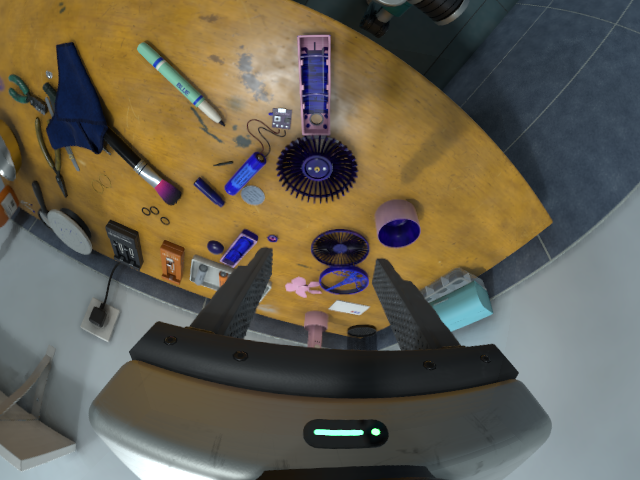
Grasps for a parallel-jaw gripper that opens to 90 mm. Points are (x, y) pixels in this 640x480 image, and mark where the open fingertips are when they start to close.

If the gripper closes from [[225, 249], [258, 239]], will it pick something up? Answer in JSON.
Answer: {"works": false, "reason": "too_narrow"}

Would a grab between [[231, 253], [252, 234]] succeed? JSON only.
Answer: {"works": false, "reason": "too_narrow"}

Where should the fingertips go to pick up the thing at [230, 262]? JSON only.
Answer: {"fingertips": [[224, 240], [251, 254]]}

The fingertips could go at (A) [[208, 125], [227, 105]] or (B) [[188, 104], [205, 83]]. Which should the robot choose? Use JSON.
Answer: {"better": "B", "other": "off_balance"}

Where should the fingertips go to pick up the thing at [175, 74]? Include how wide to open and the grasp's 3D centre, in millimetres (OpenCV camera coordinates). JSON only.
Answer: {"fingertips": [[174, 93], [192, 70]], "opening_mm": 34, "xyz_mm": [-139, -160, 191]}

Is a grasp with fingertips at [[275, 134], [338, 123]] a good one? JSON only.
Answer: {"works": true}

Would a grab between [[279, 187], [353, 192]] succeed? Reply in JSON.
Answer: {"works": false, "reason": "slips"}

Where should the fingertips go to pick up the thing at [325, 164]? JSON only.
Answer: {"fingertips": [[276, 147], [360, 153]]}

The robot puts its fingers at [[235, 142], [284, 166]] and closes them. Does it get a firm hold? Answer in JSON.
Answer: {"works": false, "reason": "blocked"}

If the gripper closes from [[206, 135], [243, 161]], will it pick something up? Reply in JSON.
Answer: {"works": false, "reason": "finger_hits_object"}

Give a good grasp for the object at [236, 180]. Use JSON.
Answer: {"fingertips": [[234, 159], [261, 179]]}

